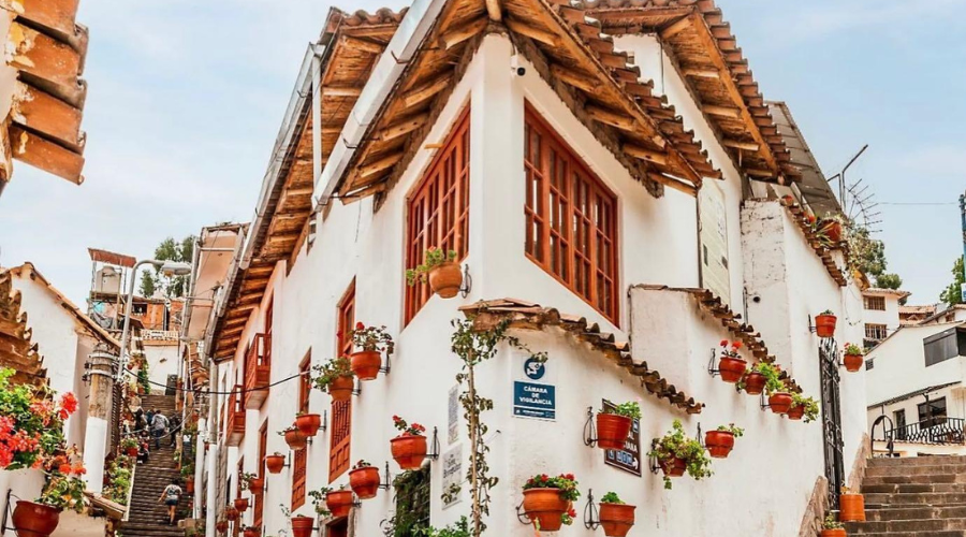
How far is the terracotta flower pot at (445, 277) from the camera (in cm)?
1010.9
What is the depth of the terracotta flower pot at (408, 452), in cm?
1043.0
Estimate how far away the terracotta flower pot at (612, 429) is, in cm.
984.4
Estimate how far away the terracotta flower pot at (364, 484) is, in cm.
1165.6
